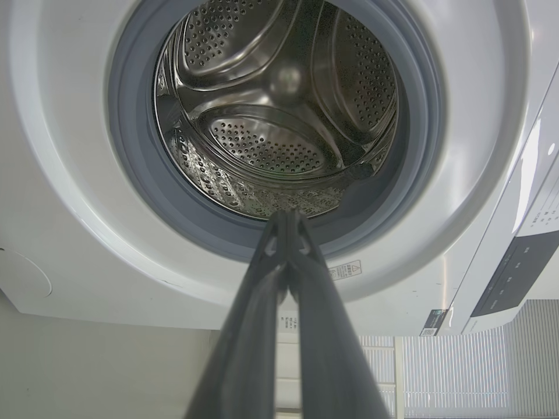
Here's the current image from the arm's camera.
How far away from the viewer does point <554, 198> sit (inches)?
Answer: 11.8 in from the camera.
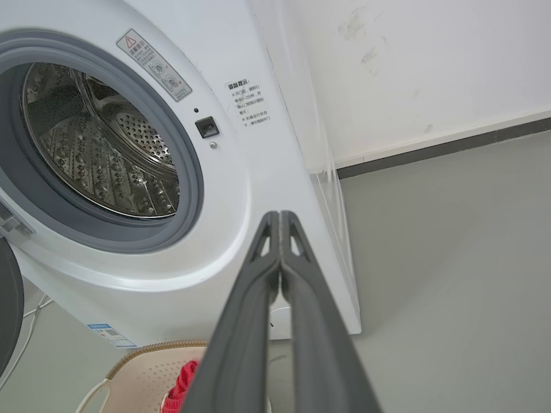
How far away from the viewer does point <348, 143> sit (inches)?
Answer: 36.6 in from the camera.
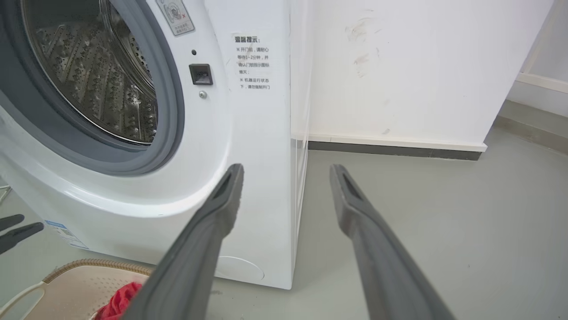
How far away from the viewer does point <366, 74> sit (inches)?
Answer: 29.0 in from the camera.
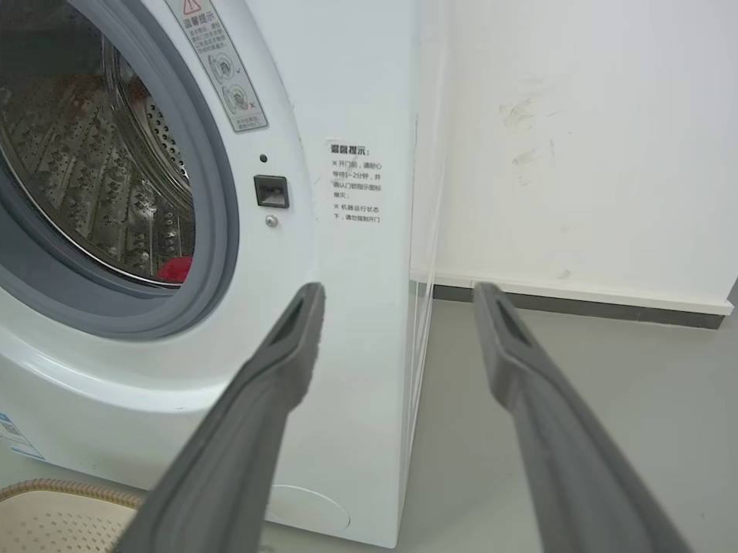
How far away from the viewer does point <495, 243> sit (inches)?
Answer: 33.5 in from the camera.
